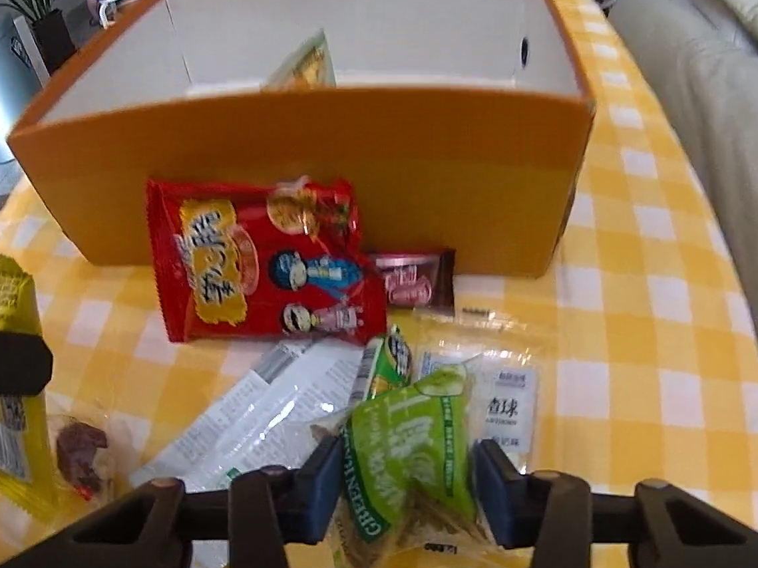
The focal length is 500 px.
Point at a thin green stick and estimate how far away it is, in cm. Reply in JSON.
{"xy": [387, 364], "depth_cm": 21.5}
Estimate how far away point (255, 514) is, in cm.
7.8
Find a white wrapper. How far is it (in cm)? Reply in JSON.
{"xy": [259, 417], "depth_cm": 22.1}
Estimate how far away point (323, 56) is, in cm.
24.7
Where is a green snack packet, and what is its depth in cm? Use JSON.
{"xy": [413, 444], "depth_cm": 13.0}
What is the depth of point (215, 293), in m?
0.23
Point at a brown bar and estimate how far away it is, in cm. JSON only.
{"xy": [419, 277], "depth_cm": 24.9}
